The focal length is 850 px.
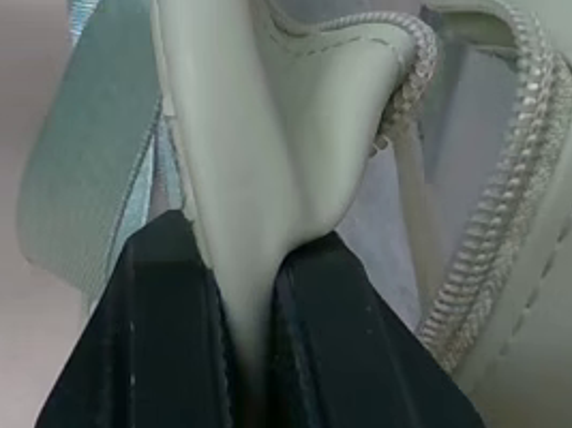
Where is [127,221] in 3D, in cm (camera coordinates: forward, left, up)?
(12.2, 2.3, -0.1)

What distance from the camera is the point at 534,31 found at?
99mm

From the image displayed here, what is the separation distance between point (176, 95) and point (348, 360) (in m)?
0.029

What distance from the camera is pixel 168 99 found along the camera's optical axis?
3.19 inches

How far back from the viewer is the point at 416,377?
70 mm

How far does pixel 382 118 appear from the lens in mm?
100

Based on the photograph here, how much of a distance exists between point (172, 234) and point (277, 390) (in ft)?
0.059

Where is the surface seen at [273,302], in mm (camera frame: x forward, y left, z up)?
(77, 1, -8)

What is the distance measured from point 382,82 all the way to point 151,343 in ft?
0.149

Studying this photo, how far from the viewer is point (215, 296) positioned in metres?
0.073

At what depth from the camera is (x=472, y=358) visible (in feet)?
0.308

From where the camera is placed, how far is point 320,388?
0.219ft

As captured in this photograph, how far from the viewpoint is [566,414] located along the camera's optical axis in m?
0.097

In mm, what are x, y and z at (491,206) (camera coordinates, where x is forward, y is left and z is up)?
(92, -21, 1)

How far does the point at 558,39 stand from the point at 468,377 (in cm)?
4.6

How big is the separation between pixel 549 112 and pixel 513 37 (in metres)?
0.015

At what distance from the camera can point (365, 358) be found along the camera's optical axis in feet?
0.229

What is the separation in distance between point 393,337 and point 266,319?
0.036ft
